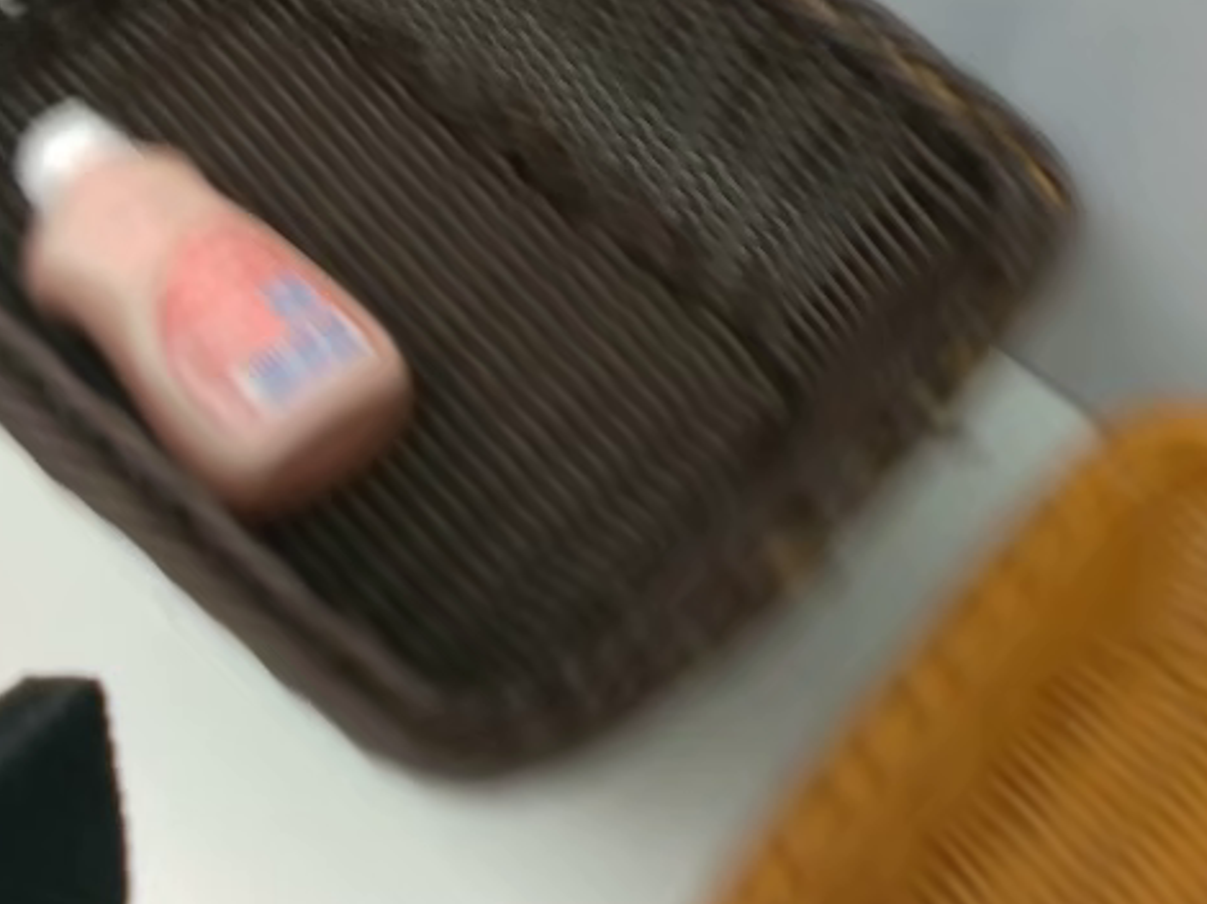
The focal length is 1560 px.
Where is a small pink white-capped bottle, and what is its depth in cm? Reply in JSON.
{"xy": [209, 322], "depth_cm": 37.3}
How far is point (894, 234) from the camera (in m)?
0.383
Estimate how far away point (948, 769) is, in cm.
35.4
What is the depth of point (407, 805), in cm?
35.7
